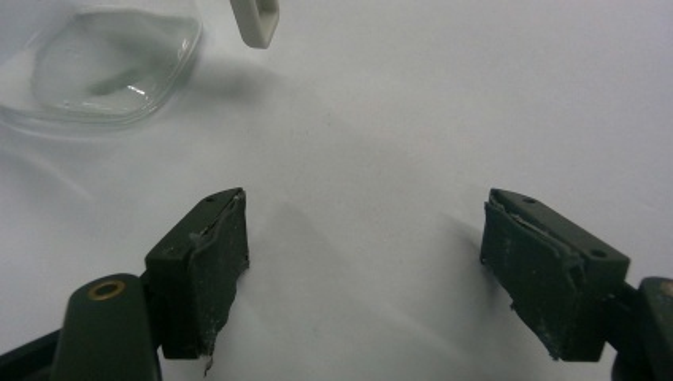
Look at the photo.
real distance the spot at (x=421, y=83) to the spot at (x=445, y=199) - 0.053 m
range to the spot at (x=205, y=218) - 0.076 m
the spot at (x=78, y=281) depth estimate - 0.102 m
point-to-point distance the spot at (x=330, y=253)–the spot at (x=386, y=291) - 0.020 m
estimated 3D distance, the spot at (x=511, y=196) to the spot at (x=78, y=281) - 0.124 m
the spot at (x=386, y=291) depth - 0.104 m
